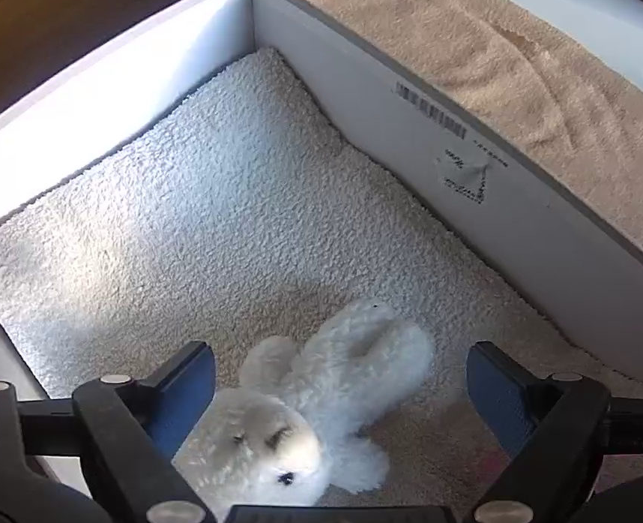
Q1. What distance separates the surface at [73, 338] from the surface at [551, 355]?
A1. 9 in

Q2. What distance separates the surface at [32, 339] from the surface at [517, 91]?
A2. 13 in

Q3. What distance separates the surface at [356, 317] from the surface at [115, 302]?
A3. 4 in

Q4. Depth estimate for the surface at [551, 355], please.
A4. 10 in

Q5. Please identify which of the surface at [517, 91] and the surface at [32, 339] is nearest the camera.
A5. The surface at [32, 339]

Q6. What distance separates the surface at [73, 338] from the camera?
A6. 9 in

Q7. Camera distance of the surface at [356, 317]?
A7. 9 in

